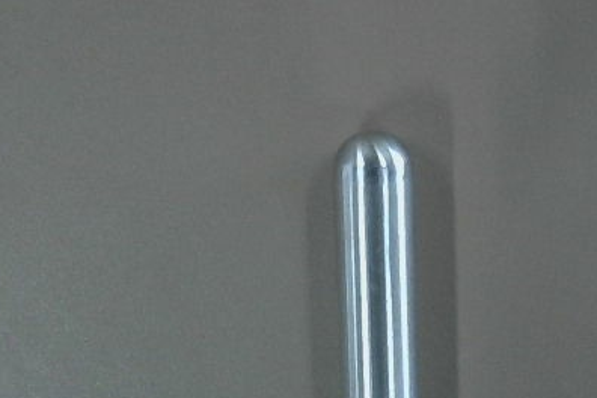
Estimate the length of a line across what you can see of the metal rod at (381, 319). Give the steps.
Real size ≈ 2.1 cm
Edges: (345, 320), (413, 319)
Size in the image = √((413 − 345)² + (320 − 319)²) = 68 px
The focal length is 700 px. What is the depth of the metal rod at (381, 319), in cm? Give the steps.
Depth = focal length × real size / size in the image = 700 × 2.1 / 68 = 21.6 cm
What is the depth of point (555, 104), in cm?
21.7
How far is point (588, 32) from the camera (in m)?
0.212
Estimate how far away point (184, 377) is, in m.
0.241
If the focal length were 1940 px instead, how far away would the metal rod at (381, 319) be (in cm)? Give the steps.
Depth = focal length × real size / size in the image = 1940 × 2.1 / 68 = 59.9 cm
